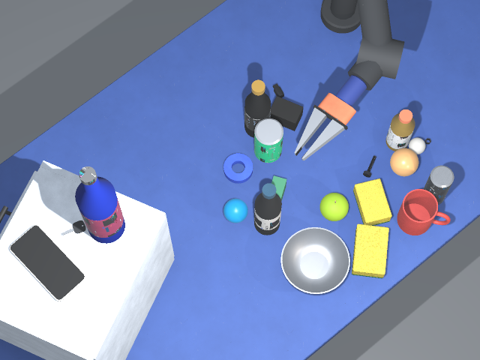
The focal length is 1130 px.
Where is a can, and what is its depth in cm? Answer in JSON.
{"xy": [268, 140], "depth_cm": 256.3}
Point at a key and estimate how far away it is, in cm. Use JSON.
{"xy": [76, 228], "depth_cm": 229.0}
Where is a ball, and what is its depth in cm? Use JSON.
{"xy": [417, 145], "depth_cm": 264.8}
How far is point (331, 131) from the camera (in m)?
2.35
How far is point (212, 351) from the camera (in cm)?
252.2
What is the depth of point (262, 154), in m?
2.63
